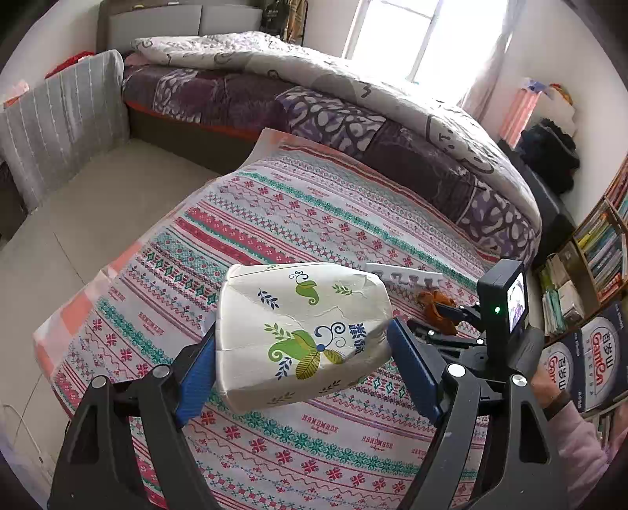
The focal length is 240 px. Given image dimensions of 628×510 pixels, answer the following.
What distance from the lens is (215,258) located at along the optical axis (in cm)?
29.3

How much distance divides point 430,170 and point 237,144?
525mm

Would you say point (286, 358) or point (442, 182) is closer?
point (286, 358)

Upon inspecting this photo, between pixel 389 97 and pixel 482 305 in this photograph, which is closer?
pixel 482 305

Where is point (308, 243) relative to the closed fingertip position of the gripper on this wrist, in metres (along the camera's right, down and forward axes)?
(0.000, -0.058, 0.211)

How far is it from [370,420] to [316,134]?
567 millimetres

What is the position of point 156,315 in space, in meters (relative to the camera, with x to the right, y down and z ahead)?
(-0.174, 0.063, 0.232)

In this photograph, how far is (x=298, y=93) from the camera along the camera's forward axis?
533 millimetres

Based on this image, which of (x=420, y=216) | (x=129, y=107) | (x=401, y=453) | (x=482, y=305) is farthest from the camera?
(x=129, y=107)

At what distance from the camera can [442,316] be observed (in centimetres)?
29.8

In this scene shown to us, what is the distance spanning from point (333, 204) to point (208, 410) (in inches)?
13.48

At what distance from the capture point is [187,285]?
26.4 centimetres

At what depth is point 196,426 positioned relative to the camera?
0.585 ft

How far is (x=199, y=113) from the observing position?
60.2cm

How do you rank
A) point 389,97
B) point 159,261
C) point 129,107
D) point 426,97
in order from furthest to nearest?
1. point 426,97
2. point 129,107
3. point 389,97
4. point 159,261

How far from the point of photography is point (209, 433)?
0.583 feet

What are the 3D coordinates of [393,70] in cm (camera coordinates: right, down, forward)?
(85.5, -192.9, 179.0)

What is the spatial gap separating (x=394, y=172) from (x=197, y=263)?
441mm

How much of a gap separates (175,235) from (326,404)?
0.28 meters

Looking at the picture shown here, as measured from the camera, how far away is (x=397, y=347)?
98 millimetres

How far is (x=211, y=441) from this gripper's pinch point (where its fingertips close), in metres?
0.18

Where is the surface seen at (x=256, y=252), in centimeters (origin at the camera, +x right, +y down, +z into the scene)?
(-6.9, -1.0, 31.4)

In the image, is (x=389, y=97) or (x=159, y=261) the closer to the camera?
(x=159, y=261)

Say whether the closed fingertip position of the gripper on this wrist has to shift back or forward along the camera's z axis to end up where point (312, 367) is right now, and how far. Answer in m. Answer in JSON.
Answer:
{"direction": "back", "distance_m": 0.037}

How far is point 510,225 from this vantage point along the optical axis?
0.44 metres

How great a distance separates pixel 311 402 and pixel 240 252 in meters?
0.20

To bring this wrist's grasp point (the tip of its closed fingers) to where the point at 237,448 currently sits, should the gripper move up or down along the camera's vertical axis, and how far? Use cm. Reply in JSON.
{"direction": "down", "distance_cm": 15.0}
